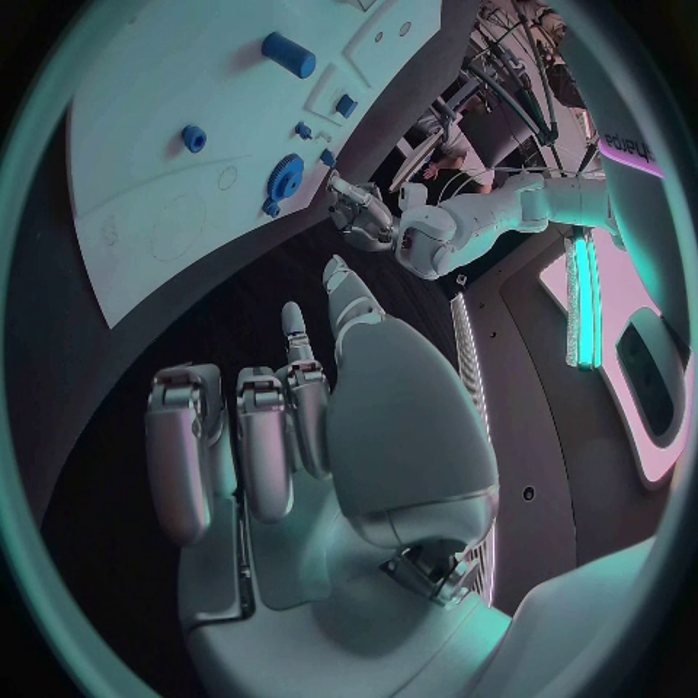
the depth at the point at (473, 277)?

~229 cm

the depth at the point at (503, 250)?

~201 cm

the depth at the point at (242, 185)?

~17 cm

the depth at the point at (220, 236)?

~20 cm

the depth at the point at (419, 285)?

~199 cm

